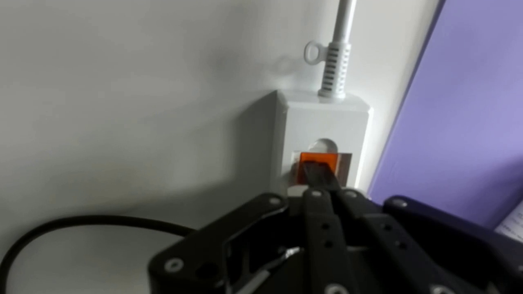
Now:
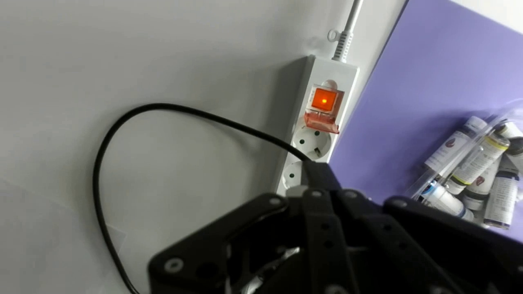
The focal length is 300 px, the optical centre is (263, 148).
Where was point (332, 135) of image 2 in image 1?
hidden
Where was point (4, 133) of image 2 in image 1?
out of view
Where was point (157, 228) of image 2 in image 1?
out of view
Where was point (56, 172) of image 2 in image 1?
out of view
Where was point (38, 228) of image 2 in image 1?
out of view
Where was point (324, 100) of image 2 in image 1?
hidden
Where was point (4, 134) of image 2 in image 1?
out of view
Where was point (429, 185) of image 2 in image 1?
hidden
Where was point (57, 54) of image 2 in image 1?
out of view
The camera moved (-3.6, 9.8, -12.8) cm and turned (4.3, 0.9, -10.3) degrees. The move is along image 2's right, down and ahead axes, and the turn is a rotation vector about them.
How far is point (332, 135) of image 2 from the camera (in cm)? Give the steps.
Match in image 1: hidden, so can't triangulate
Estimated depth ≈ 31.3 cm
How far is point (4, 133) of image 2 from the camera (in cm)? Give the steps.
Match in image 1: out of view, so can't triangulate
Estimated depth ≈ 35.7 cm
